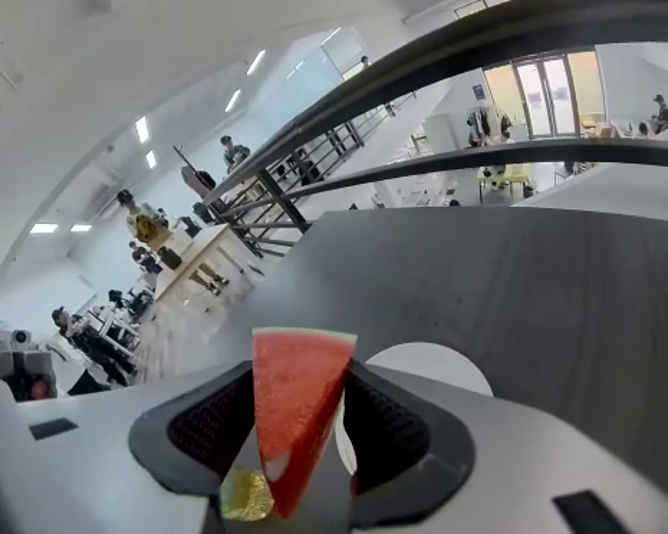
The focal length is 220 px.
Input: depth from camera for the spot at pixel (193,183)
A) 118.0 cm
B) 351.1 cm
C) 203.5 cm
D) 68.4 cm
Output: C)
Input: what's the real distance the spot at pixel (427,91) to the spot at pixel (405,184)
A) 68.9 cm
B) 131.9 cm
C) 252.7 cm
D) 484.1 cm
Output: C)
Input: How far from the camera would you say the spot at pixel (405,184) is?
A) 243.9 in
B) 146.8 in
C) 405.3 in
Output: B)
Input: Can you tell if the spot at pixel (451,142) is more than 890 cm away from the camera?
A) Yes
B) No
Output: B)
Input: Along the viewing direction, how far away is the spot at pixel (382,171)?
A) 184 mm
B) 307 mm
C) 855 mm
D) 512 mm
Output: D)
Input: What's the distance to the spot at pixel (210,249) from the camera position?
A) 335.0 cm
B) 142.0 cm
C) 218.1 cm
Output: B)
